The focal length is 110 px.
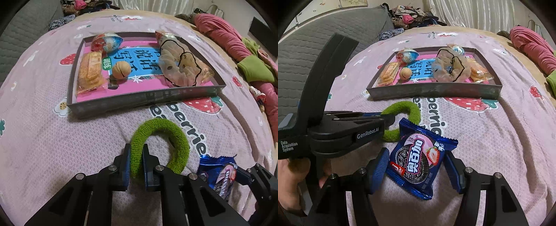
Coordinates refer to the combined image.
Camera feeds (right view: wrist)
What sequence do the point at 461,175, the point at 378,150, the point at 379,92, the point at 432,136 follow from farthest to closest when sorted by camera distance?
the point at 379,92 > the point at 378,150 > the point at 432,136 > the point at 461,175

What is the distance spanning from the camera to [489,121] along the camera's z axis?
142 mm

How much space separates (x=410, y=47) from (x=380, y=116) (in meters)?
0.407

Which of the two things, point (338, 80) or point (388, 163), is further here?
point (338, 80)

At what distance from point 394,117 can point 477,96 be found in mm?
166

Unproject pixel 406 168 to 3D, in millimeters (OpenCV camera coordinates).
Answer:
(-10, 47, 99)

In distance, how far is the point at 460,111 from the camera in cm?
17.2

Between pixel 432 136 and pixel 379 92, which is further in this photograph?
pixel 379 92

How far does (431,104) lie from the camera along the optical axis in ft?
0.652

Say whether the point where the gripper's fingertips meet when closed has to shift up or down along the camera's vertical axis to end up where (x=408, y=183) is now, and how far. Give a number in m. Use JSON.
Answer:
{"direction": "down", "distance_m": 0.028}

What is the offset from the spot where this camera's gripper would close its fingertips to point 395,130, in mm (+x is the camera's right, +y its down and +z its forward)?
(-31, -23, 27)

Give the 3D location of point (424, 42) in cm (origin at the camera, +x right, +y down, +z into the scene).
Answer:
(3.9, -38.7, 41.9)

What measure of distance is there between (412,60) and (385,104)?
0.182 meters

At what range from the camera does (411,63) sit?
1.020 feet

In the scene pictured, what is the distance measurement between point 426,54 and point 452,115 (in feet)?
0.931

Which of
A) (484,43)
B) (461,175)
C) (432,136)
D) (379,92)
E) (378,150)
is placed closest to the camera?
(461,175)

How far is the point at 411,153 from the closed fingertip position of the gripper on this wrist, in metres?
0.030

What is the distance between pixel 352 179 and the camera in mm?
61

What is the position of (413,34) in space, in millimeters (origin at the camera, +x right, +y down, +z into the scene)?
(-16, -661, 612)

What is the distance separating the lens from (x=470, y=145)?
12.8 cm

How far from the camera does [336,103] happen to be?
0.265 meters

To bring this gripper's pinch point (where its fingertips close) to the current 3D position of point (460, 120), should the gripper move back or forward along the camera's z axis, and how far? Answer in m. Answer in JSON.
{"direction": "forward", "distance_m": 0.030}

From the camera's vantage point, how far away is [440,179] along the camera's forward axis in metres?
0.111

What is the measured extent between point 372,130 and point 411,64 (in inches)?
11.14

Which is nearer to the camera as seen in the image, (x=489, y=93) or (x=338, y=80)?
(x=489, y=93)

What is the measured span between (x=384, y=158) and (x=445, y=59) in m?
0.232

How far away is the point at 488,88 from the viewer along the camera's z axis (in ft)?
0.541
